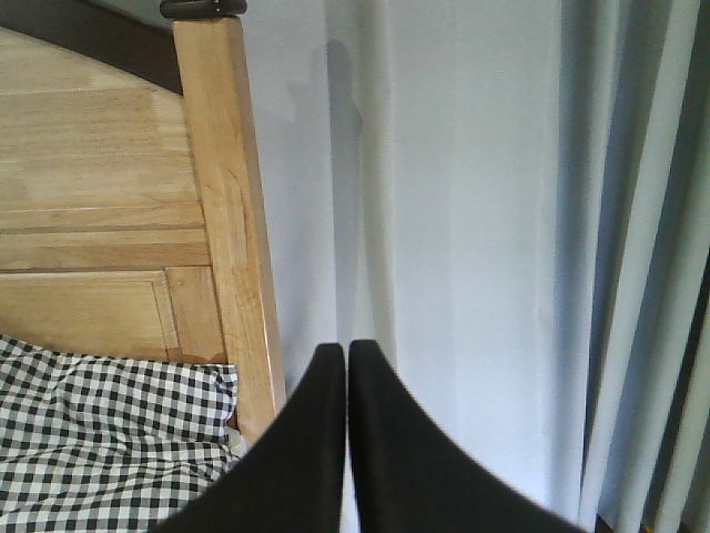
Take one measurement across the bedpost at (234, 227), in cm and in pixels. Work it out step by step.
True size ≈ 7.3 cm
Endpoints: (207, 232), (265, 223)
Apparent size = √((265 - 207)² + (232 - 223)²) = 59 px
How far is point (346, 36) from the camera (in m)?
0.71
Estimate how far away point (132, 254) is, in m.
0.71
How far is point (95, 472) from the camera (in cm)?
63.7
